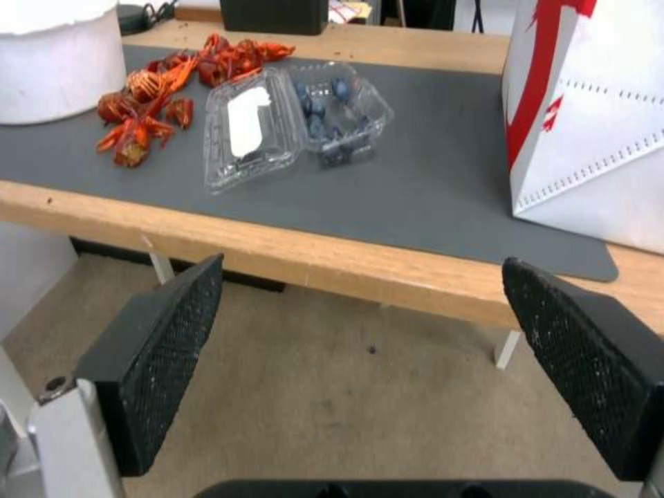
The camera is separated from the point at column 315, row 411 by 1031 mm.
The camera is separated from the point at column 501, row 406 by 1056 mm.
The camera is separated from the point at column 38, row 279 by 1327 mm.
The camera is separated from the point at column 4, row 323 by 1202 mm.
The camera is separated from the point at column 503, row 427 by 1020 mm.
The camera is separated from the point at column 598, row 153 by 264 mm.
From the lens, the point at column 256, row 403 is about 1044 mm away.
The actual distance between the point at column 501, row 406 and the point at column 598, row 153 is close to 951 mm.
